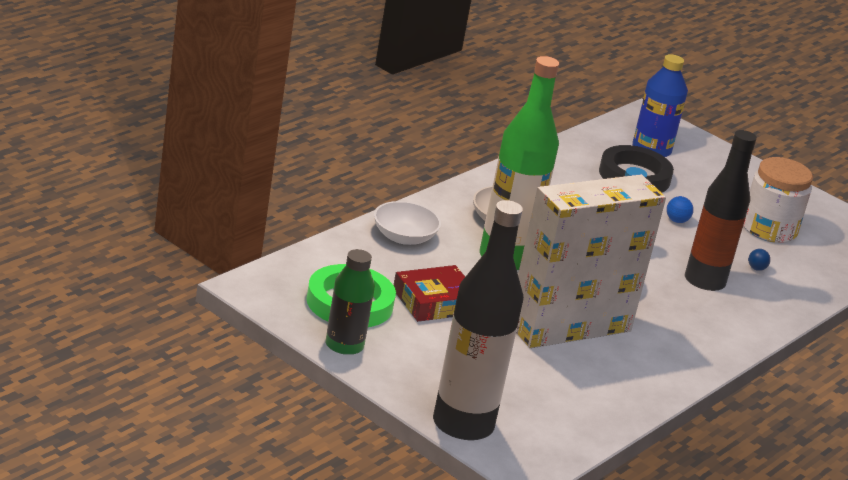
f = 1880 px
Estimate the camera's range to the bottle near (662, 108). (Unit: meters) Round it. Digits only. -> 2.9
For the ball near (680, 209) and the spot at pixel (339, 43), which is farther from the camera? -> spot at pixel (339, 43)
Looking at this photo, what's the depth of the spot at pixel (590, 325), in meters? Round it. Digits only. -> 2.5
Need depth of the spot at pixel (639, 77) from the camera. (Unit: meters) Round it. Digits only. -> 5.0
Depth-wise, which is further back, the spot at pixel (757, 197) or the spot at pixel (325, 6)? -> spot at pixel (325, 6)
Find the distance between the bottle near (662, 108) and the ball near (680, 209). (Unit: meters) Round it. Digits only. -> 0.2
